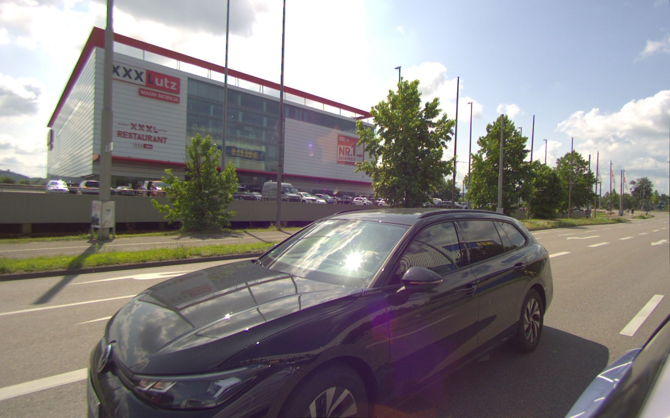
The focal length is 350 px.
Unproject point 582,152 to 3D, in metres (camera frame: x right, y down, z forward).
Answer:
(37.92, -7.56, 52.13)

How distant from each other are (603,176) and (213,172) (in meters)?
69.4

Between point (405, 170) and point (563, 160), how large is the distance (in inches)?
1667

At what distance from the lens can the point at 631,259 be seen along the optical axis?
33.2 feet

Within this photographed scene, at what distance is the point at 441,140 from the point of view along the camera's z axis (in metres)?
24.9

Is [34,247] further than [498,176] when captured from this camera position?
No

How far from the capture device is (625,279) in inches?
284

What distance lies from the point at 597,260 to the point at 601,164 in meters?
65.8

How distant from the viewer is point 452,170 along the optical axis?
2531 cm

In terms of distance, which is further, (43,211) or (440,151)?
(440,151)

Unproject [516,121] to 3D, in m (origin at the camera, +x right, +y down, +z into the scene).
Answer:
(18.34, -7.91, 34.15)

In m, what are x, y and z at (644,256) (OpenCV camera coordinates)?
(9.90, 1.56, 10.93)

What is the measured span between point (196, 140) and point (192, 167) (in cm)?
119

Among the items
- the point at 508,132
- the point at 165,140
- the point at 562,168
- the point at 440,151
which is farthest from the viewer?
the point at 165,140

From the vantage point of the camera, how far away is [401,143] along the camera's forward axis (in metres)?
24.1

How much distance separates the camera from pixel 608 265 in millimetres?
8928

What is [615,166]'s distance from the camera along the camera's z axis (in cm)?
7154

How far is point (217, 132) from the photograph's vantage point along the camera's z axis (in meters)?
75.0

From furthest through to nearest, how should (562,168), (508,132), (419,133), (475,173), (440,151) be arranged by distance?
1. (562,168)
2. (475,173)
3. (508,132)
4. (419,133)
5. (440,151)

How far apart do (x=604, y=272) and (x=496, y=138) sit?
2911 centimetres

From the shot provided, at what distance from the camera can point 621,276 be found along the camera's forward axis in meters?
7.59

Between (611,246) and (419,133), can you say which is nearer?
(611,246)

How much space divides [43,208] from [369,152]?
1866 cm
